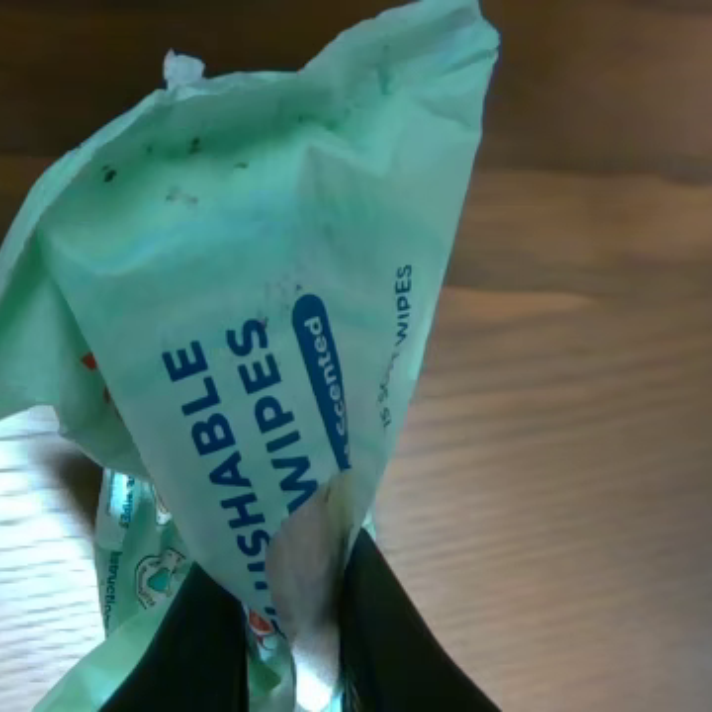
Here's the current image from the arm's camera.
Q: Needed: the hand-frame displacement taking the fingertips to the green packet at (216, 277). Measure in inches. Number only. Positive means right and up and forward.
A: (-0.2, 1.9, -0.1)
